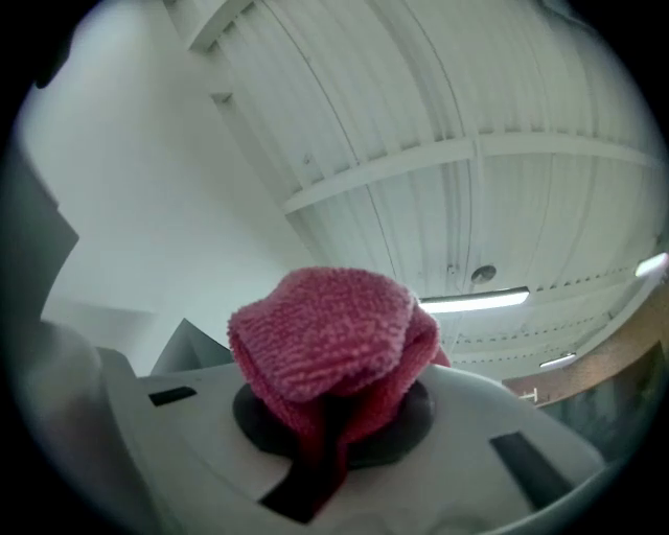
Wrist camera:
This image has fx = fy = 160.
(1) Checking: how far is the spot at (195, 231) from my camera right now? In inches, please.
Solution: It's roughly 27.8 in from the lens.
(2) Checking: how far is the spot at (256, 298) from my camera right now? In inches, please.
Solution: It's roughly 39.8 in from the lens.
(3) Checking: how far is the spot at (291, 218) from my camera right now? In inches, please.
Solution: It's roughly 54.9 in from the lens.
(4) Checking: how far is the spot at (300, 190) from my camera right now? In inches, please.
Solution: It's roughly 51.6 in from the lens.
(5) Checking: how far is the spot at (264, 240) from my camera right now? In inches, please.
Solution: It's roughly 44.3 in from the lens.
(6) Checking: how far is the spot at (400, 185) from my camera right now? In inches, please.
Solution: It's roughly 40.8 in from the lens.
